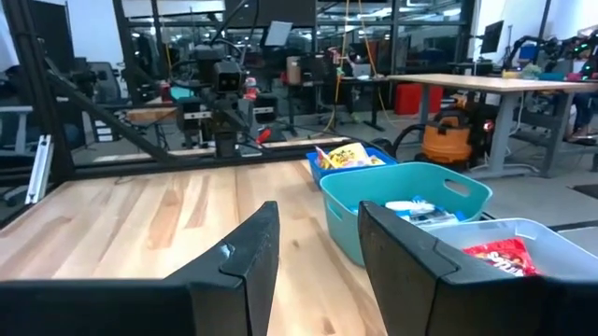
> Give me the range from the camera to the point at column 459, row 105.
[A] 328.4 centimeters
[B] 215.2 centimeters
A
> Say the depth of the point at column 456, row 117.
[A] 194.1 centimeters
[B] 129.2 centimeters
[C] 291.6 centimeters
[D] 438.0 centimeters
C
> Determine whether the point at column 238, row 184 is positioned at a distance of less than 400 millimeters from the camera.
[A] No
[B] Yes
A
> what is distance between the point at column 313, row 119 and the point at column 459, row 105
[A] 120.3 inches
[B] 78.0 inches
B
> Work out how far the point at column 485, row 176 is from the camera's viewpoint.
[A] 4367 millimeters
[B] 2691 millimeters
B
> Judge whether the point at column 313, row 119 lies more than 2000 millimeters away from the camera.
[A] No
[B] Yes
B
